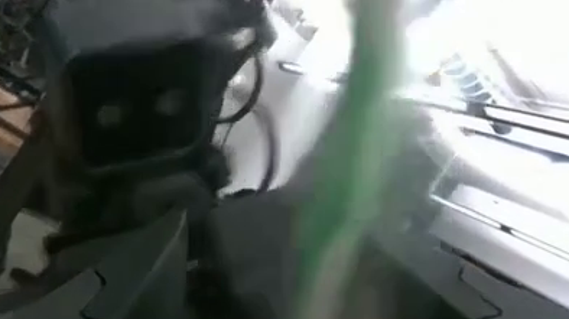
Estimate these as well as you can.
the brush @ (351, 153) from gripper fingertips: 4.9 centimetres
